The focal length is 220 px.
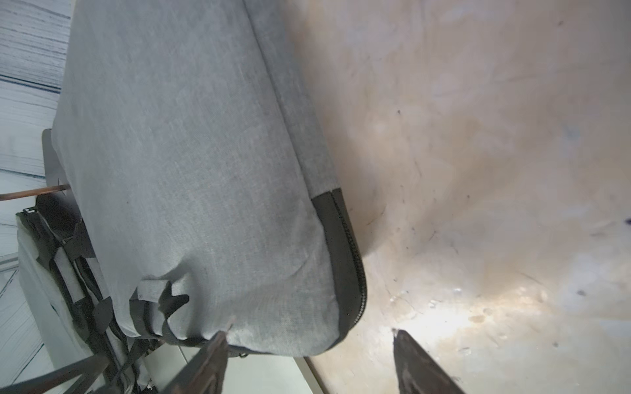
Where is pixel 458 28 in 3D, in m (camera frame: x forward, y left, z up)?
(0.086, -0.057, 0.065)

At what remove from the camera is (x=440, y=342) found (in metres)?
0.118

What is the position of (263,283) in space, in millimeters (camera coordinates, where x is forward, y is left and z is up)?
(125, 27, -42)

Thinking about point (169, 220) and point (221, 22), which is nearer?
point (221, 22)

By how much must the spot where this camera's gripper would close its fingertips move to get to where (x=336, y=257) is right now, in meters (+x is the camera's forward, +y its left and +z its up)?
(0.013, -0.012, 0.027)

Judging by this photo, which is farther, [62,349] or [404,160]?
[62,349]

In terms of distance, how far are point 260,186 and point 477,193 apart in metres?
0.100

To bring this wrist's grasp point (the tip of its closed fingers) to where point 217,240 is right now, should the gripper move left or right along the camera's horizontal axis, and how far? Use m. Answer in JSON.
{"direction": "left", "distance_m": 0.060}

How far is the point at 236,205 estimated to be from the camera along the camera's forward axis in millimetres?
125

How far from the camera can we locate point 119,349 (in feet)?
1.251

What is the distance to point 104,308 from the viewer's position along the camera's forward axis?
37.9 centimetres

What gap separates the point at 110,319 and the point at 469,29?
1.810 feet

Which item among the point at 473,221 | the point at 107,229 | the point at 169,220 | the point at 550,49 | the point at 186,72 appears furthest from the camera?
the point at 107,229

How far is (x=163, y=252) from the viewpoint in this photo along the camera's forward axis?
0.182m

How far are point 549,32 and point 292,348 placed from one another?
0.511 ft

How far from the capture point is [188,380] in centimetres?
6.6

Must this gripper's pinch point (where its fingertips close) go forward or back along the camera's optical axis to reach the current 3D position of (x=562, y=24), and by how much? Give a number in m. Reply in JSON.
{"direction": "back", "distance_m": 0.023}

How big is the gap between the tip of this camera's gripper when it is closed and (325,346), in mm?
19

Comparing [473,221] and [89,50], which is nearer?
[473,221]

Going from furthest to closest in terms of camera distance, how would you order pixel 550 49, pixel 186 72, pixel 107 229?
pixel 107 229, pixel 186 72, pixel 550 49

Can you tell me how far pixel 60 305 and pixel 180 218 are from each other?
0.470 meters

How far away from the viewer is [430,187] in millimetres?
104

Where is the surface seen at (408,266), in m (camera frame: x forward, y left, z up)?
(0.119, -0.052, -0.031)

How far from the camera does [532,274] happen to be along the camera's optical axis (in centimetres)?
9.1

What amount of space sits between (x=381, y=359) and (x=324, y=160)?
0.404 ft

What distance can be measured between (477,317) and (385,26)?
0.133 meters

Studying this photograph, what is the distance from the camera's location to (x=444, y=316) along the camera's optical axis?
0.374 ft
